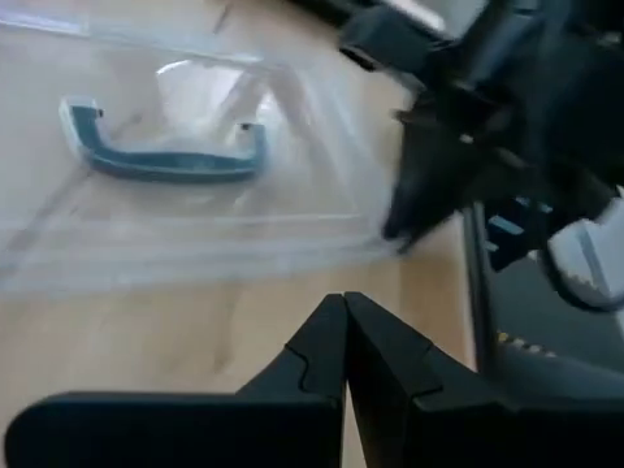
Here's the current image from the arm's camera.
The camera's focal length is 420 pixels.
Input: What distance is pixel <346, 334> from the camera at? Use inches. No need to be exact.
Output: 3 in
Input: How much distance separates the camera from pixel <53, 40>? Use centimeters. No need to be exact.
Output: 24 cm
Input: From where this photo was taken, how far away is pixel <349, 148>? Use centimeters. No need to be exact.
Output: 31 cm
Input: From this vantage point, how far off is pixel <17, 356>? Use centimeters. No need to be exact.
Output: 15 cm
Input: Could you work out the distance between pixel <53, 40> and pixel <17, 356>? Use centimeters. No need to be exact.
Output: 19 cm
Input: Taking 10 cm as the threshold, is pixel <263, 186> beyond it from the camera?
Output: Yes
